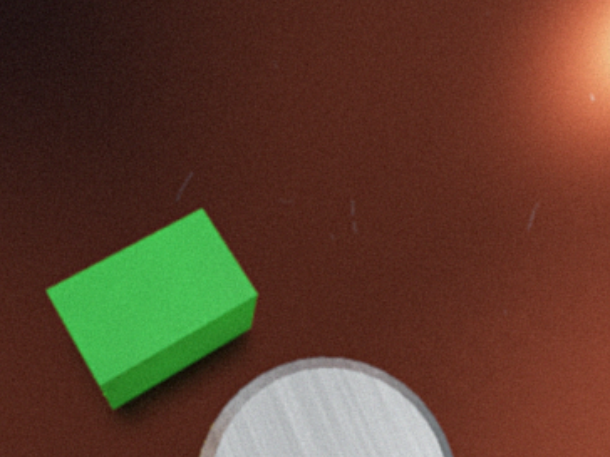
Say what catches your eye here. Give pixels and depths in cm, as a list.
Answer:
- block (156, 307): 30.6 cm

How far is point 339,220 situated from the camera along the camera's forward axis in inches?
14.91

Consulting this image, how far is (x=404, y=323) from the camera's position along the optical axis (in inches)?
14.30

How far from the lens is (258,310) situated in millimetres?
358

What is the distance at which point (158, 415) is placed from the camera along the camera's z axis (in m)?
0.34

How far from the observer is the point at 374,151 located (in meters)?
0.40

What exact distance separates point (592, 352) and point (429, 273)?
3.19 inches

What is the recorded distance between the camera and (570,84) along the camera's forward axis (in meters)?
0.42

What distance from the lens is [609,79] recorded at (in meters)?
0.43

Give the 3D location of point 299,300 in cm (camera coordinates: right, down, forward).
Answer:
(-0.2, 3.1, 36.2)

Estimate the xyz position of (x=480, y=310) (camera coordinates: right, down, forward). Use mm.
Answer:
(79, 37, 369)

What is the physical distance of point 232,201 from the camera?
376mm
